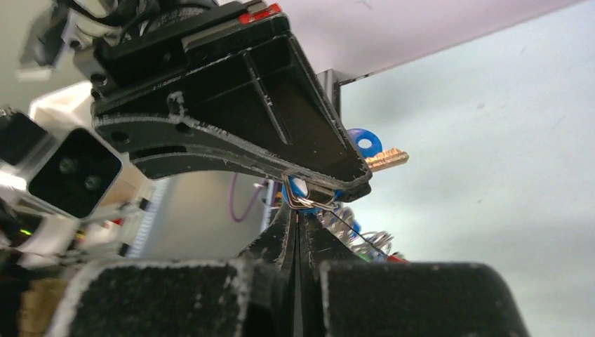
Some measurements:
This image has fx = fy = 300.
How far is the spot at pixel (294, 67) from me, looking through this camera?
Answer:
I'd say 14.1 cm.
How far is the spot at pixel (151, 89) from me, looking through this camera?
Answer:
I'd say 13.2 cm.
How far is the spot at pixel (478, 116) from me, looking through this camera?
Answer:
I'd say 46.7 cm.
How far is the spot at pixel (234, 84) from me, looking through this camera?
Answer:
I'd say 14.1 cm.
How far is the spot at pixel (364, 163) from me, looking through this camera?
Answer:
I'd say 11.7 cm.
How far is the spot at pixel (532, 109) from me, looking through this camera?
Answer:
I'd say 43.1 cm.
